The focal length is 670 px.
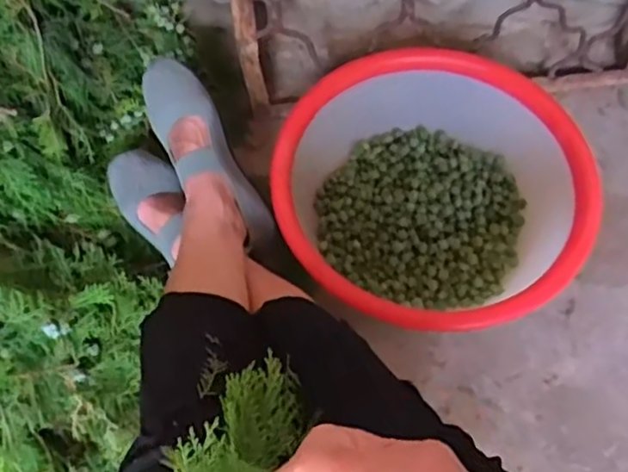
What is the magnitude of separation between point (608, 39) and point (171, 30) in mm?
594

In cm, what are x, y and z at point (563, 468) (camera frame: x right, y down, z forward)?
(27.1, 25.3, 72.7)

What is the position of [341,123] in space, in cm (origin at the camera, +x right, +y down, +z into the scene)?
(3.7, -15.2, 90.3)

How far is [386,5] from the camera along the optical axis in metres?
0.896

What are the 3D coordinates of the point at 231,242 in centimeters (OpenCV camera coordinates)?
(-8.5, 0.7, 68.7)

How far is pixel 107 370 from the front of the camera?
0.706m

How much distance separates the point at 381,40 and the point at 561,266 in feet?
1.371

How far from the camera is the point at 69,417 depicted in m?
0.705

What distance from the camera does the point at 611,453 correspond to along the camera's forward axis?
0.733 meters

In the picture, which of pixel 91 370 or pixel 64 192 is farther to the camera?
pixel 64 192

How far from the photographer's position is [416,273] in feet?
2.638

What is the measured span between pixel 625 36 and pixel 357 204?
429mm

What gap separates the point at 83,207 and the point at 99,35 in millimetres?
215

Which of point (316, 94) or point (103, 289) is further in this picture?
point (316, 94)

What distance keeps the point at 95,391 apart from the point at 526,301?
1.505 feet

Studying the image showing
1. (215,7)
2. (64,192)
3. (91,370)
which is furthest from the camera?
(215,7)

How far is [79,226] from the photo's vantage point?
78.7cm

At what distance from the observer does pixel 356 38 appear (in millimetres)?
909

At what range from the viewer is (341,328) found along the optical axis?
627 mm

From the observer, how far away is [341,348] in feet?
1.990

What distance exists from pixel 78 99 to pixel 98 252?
7.23 inches

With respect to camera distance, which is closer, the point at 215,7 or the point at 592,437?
the point at 592,437

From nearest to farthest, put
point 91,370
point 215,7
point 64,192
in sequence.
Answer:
point 91,370
point 64,192
point 215,7
